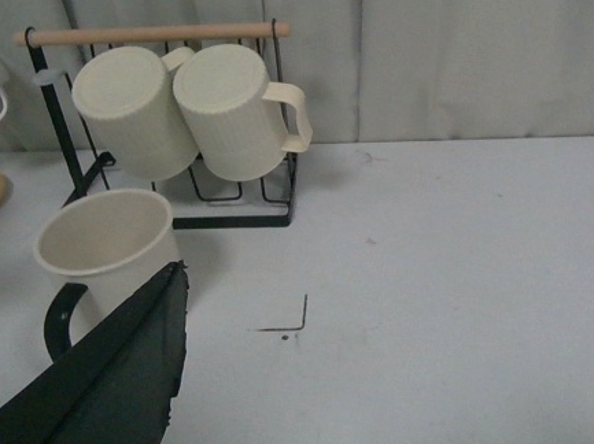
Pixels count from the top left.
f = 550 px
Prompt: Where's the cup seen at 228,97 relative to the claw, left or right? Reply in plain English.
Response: To grasp the cup seen at 228,97, the jaws have to slide left.

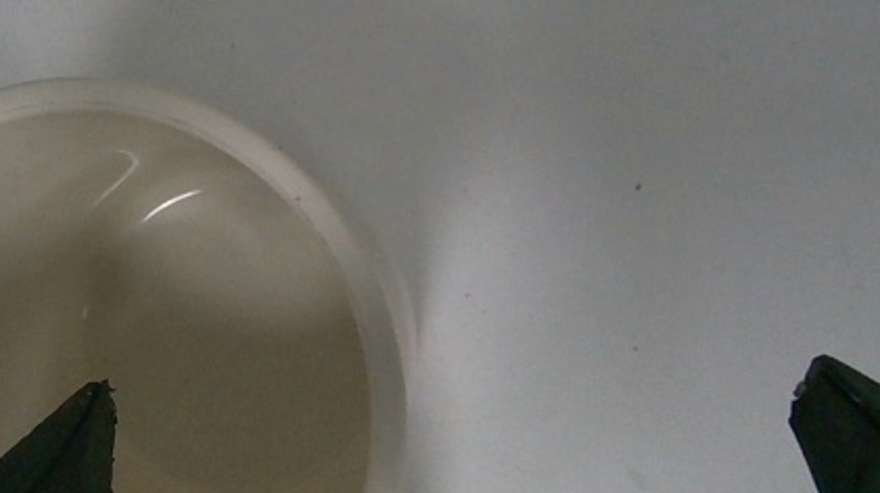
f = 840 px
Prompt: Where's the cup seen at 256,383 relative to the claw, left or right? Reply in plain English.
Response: To grasp the cup seen at 256,383, the jaws have to slide left.

